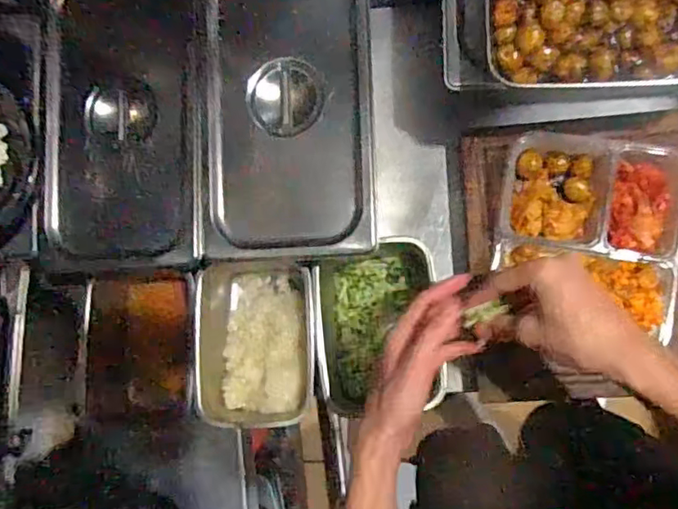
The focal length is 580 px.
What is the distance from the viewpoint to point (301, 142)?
585mm

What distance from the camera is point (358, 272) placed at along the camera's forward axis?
0.70 m

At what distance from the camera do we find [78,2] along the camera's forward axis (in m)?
0.62

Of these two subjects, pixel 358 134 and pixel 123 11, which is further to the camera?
pixel 123 11

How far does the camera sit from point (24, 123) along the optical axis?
64.4cm

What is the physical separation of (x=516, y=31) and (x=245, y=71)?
0.27 metres

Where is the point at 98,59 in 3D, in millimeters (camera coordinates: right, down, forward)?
(-249, -204, 631)

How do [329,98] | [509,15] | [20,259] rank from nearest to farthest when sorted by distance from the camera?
1. [509,15]
2. [329,98]
3. [20,259]

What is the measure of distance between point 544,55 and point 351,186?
0.21 meters

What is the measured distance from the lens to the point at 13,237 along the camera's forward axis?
0.63 m

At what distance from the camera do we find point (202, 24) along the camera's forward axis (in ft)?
1.97

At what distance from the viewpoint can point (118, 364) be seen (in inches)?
28.12

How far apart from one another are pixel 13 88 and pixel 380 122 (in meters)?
0.39

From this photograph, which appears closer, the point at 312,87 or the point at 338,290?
the point at 312,87

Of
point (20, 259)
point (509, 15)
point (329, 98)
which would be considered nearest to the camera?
point (509, 15)

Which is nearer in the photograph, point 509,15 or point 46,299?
point 509,15

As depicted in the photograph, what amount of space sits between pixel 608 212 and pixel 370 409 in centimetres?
33.1

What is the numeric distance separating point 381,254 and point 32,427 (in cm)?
42.6

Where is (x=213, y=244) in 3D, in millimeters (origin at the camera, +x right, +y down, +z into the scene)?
(-123, -10, 587)

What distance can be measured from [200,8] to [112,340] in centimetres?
38.8

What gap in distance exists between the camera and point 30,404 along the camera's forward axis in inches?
25.37

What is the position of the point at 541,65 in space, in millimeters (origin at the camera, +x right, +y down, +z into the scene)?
(182, -170, 511)

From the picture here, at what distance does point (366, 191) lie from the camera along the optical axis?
55.5 cm
